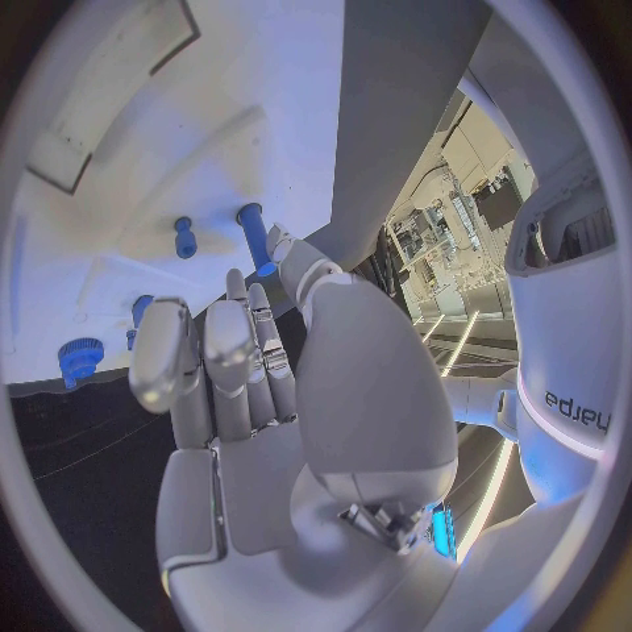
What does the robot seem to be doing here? It seems to be reaching for or handling small blue parts on a white surface.
What depth would a depth sensor at the camera report for the blue peg at pixel (x=250, y=233)? It's 11.6 centimetres away.
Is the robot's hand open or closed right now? Partly open, fingers curled
Point (x=320, y=181) is it farther from camera than point (x=319, y=203)? No.
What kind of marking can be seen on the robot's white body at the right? Dark lettering, upside down
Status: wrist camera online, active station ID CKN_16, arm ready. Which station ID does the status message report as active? CKN_16
Which one is closer to the lens, point (x=373, y=144) or point (x=431, y=273), in this image? The closer one is point (x=373, y=144).
